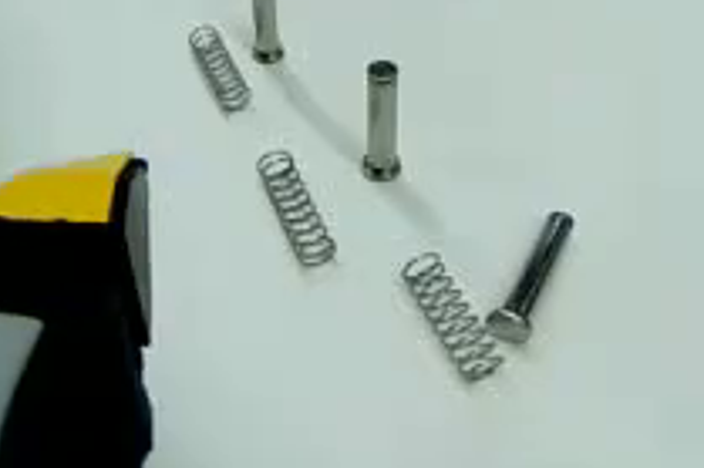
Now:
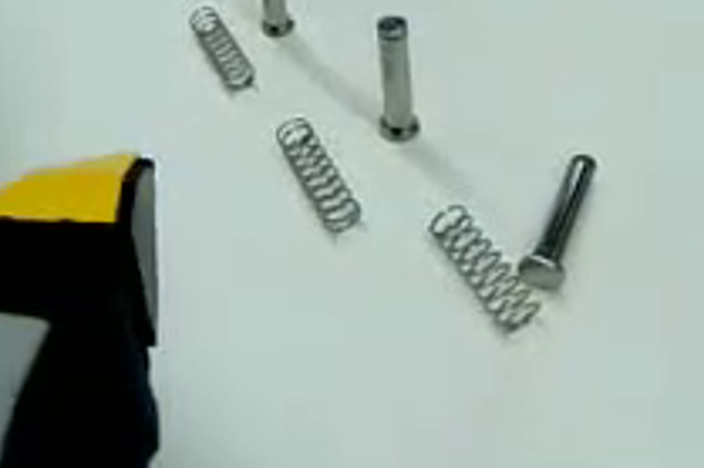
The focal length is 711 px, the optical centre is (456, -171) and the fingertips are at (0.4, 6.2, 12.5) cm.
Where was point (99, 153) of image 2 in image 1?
[93, 154]
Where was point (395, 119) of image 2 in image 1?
[378, 160]
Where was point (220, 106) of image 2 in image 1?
[212, 125]
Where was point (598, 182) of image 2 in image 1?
[573, 240]
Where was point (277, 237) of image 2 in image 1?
[254, 267]
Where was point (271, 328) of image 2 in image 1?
[239, 356]
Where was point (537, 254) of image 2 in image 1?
[506, 308]
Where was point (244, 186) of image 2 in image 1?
[225, 212]
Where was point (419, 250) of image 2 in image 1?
[390, 294]
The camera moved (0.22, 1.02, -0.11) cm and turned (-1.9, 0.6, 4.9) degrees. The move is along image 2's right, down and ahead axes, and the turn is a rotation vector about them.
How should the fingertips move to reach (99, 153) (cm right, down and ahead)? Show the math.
In image 1: (93, 154)
Lens distortion: too large to triangulate
Depth by eye ≈ 25.3 cm
Right of the camera ≈ -15.3 cm
Down from the camera ≈ 13.8 cm
From the fingertips = (right, down, depth) - fingertips = (-15.3, 13.8, 25.3) - (0.4, 6.2, 12.5) = (-15.7, 7.6, 12.8) cm
Between the fingers? no
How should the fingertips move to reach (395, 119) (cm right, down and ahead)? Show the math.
In image 1: (378, 160)
Lens distortion: too large to triangulate
Depth by eye ≈ 27.2 cm
Right of the camera ≈ -2.5 cm
Down from the camera ≈ 11.8 cm
From the fingertips = (right, down, depth) - fingertips = (-2.5, 11.8, 27.2) - (0.4, 6.2, 12.5) = (-2.9, 5.6, 14.7) cm
Between the fingers? no
